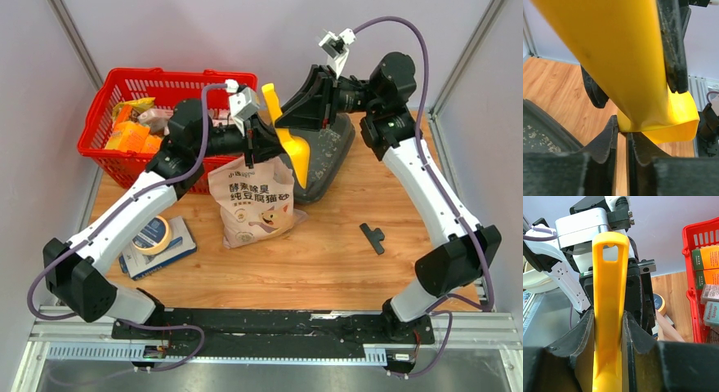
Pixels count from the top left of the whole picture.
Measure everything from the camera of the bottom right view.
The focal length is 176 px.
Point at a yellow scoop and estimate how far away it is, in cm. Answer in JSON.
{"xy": [610, 269], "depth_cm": 11.1}
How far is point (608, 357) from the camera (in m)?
0.14
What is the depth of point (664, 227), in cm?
71.0
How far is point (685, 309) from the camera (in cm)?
64.7
